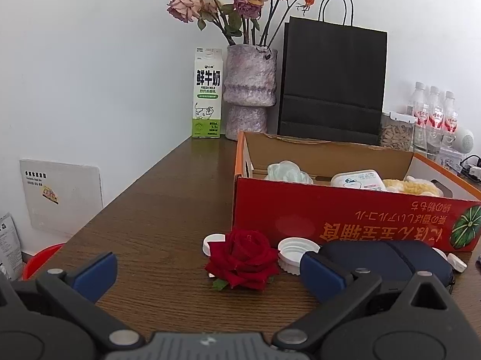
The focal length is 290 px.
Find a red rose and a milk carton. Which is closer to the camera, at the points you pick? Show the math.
Red rose: pixel (244, 259), depth ≈ 21.4 cm
Milk carton: pixel (208, 60), depth ≈ 67.0 cm
Comparison: 21.4 < 67.0
Closer: red rose
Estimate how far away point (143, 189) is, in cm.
40.9
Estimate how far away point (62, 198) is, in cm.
103.0
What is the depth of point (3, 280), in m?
0.074
